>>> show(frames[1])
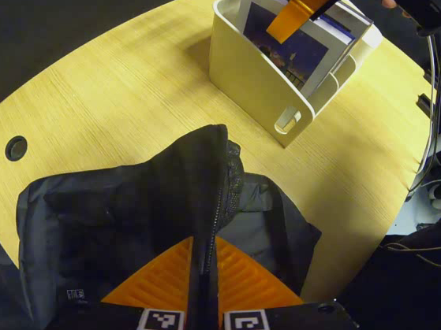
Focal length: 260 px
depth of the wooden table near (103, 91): 0.45 m.
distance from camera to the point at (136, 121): 0.44 m.
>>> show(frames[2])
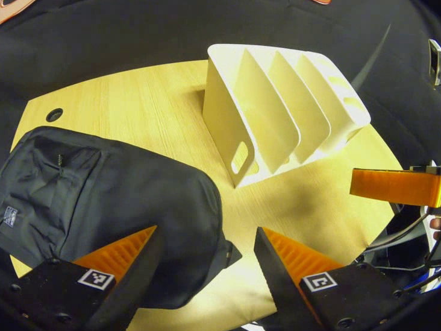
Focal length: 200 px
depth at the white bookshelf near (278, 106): 0.32 m.
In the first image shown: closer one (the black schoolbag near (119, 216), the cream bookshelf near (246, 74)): The black schoolbag.
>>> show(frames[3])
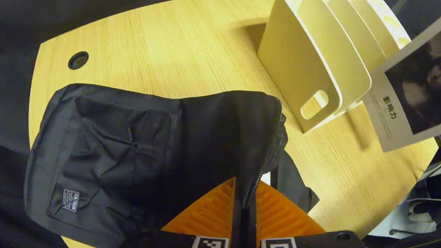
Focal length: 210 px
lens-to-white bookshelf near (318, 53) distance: 0.25 m.
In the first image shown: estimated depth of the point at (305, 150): 0.47 m.
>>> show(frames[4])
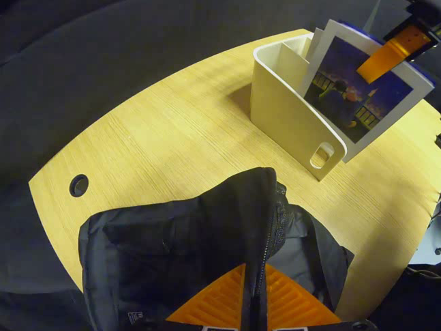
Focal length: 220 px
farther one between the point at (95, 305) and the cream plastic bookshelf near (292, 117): The cream plastic bookshelf near (292, 117).
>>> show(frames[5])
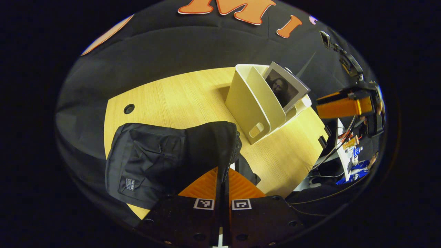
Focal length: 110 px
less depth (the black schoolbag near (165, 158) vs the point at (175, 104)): The black schoolbag near (165, 158).
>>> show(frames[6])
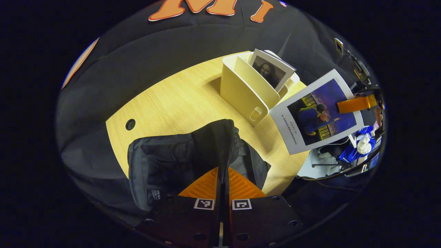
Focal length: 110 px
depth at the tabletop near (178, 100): 0.44 m.
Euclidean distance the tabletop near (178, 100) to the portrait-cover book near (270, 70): 0.40 m.
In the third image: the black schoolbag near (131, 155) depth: 0.31 m.
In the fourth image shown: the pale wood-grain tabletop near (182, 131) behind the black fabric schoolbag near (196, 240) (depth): 0.16 m.
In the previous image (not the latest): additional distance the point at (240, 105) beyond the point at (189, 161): 0.08 m.
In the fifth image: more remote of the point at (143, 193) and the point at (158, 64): The point at (158, 64).
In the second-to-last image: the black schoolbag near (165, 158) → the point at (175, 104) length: 0.25 m.
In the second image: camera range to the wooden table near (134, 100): 0.45 m.
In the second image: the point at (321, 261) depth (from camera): 0.09 m.
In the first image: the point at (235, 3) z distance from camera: 0.34 m.
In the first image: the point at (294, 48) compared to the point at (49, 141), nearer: The point at (294, 48).
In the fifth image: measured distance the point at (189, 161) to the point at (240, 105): 0.26 m.
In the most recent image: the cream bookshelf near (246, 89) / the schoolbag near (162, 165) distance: 0.37 m.
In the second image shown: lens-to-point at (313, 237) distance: 0.35 m.
